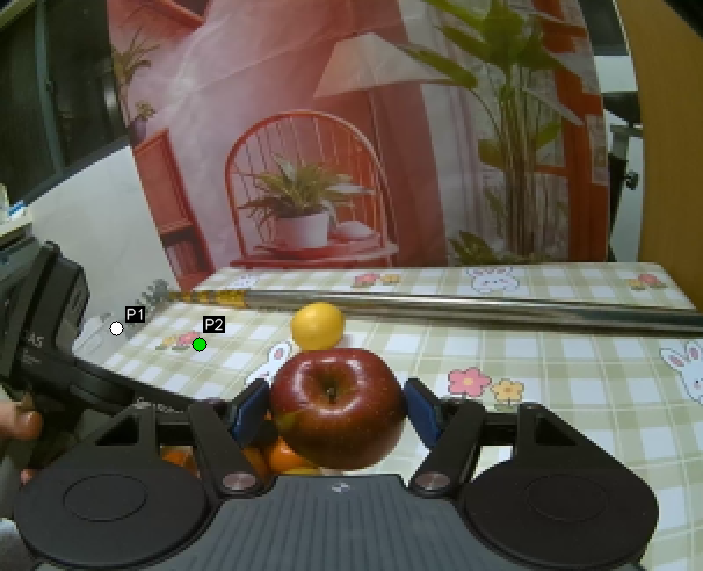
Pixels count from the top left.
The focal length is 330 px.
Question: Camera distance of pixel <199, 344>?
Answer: 18.1 inches

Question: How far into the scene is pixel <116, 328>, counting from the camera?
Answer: 44.7 inches

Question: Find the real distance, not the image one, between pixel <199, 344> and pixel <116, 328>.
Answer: 38.7 inches

